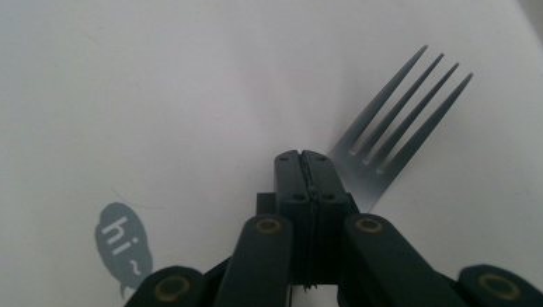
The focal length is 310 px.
### Taking depth into account, what's the distance between point <424, 38> and the metal fork at pixel <404, 125> in m?
0.036 m

### distance from point <153, 65> to point <452, 192> in m?
0.124 m

### How far is point <428, 232> away from point <118, 229> in m?
0.114 m

### how far away is the metal fork at pixel <404, 125> from the camera in this shot
Use m.
0.115 m

### How far is point <428, 232> from me, looking through this camera in m?
0.110 m

### how far point <218, 45> from point <491, 181>
Use m.
0.116 m

